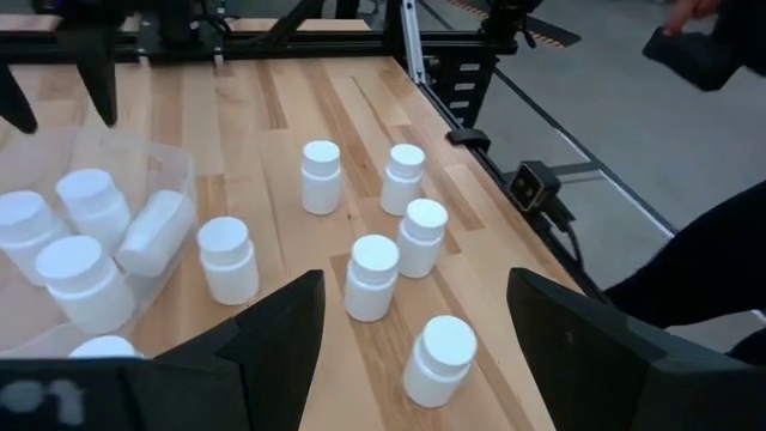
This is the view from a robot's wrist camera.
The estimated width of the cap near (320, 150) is 34 mm.
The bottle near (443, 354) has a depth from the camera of 244 mm.
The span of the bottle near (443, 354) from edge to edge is 38 mm.
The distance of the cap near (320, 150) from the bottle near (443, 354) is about 227 mm.
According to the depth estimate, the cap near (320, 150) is 379 mm from the camera.
